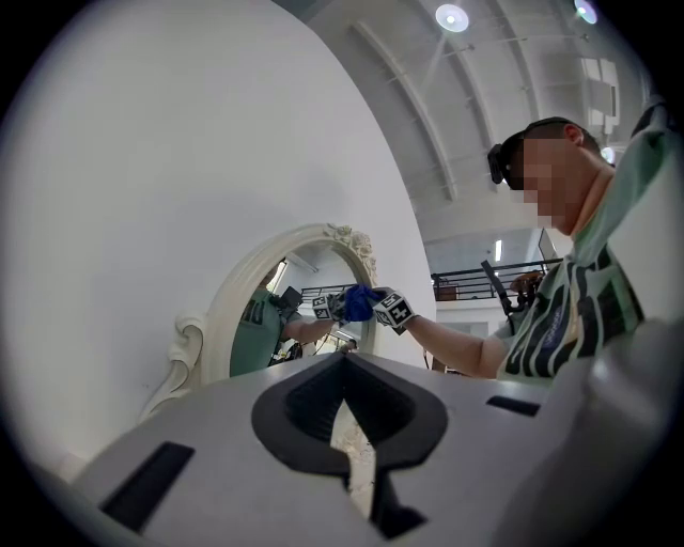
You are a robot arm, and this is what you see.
the spot at pixel 424,147 vs the spot at pixel 252,190 depth delta - 3.081 m.
farther item, the spot at pixel 202,212 vs the spot at pixel 469,154 - The spot at pixel 469,154.
distance from camera to the spot at pixel 387,310 - 0.395 m.
range the spot at pixel 481,309 to the spot at pixel 469,154 - 4.053 m.
Euclidean the spot at pixel 252,190–the spot at pixel 202,212 - 0.124 m.
